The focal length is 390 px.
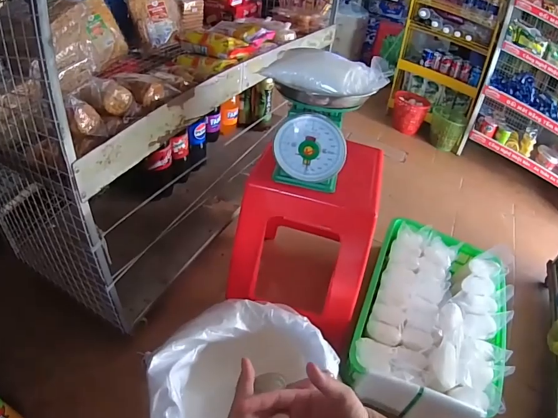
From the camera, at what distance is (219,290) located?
110.5 cm

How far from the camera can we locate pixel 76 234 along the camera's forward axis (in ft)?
2.13

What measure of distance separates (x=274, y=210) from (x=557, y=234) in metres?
1.73

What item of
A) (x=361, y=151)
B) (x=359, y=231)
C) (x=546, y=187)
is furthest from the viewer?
(x=546, y=187)

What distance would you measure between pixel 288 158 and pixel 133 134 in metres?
0.30

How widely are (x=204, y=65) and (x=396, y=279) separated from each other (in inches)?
30.31

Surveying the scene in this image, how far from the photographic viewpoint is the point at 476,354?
838 millimetres

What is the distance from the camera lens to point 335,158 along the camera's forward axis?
736 mm

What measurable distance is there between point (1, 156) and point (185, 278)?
621 mm

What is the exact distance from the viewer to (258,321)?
753 mm

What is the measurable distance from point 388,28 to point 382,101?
3.111ft

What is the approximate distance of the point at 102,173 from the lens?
601 mm

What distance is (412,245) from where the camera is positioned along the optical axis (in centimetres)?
116.5

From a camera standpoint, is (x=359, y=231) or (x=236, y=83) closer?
(x=359, y=231)

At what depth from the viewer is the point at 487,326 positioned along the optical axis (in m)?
0.94

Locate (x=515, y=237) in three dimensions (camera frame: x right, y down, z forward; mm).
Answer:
(1116, 90, 1561)

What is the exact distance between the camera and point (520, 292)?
4.426 feet

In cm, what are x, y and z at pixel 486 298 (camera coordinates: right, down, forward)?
(65.6, 25.4, 105.5)

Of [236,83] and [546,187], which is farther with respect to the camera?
[546,187]

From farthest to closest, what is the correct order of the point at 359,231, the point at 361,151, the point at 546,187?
the point at 546,187, the point at 361,151, the point at 359,231

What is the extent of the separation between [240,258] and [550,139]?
6.747 ft

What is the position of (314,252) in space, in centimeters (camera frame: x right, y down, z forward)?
(11.4, 13.9, 121.7)
